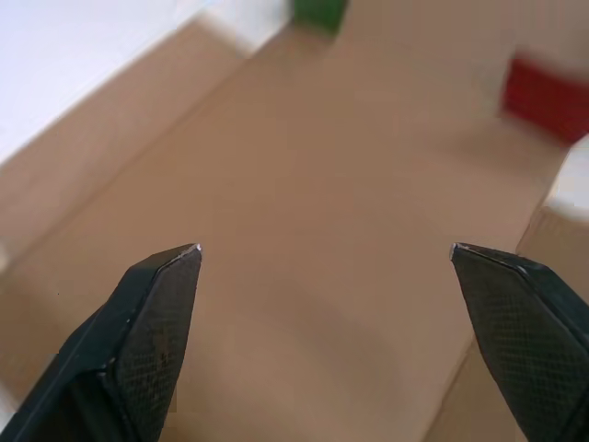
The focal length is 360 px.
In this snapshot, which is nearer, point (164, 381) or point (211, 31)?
point (164, 381)

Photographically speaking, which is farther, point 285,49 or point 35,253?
point 285,49

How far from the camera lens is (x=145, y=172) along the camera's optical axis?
22.2 centimetres

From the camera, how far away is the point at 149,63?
0.890 feet

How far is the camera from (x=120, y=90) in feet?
0.841

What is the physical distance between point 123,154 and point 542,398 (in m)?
0.234

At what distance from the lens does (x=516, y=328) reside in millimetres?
73

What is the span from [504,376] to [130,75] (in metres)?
0.286

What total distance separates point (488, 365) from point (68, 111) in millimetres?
279

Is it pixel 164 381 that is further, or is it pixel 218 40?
pixel 218 40

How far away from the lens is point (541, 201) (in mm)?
208

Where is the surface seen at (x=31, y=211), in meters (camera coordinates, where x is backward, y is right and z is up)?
(-0.205, -0.150, 0.005)

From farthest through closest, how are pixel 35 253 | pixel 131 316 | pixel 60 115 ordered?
1. pixel 60 115
2. pixel 35 253
3. pixel 131 316

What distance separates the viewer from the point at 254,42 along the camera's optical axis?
279mm

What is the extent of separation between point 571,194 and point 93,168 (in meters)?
0.282

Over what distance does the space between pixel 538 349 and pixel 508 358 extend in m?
0.010

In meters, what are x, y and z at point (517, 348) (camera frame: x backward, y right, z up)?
(-0.072, 0.044, -0.026)

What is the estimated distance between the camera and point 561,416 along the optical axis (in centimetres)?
6.1

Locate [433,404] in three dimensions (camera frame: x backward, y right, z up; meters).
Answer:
(-0.127, 0.047, -0.064)

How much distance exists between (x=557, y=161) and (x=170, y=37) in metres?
0.286

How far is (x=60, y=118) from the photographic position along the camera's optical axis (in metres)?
0.244

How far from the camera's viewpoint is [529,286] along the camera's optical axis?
0.228 feet

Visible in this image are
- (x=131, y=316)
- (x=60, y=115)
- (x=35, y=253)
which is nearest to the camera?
(x=131, y=316)
